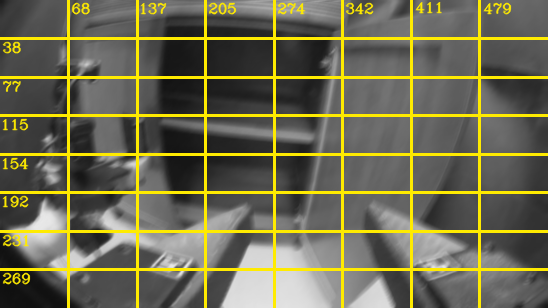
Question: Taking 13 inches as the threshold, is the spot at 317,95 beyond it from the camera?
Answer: yes

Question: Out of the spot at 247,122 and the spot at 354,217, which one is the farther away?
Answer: the spot at 247,122

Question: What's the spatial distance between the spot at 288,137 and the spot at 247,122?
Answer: 4.0 inches

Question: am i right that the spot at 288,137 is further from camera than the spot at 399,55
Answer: yes

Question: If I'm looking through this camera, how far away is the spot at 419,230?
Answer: 3.8 inches

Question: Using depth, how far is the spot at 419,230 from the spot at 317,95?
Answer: 14.8 inches

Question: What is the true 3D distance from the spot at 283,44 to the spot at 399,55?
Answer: 20.6 inches

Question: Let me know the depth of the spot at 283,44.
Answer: 23.7 inches

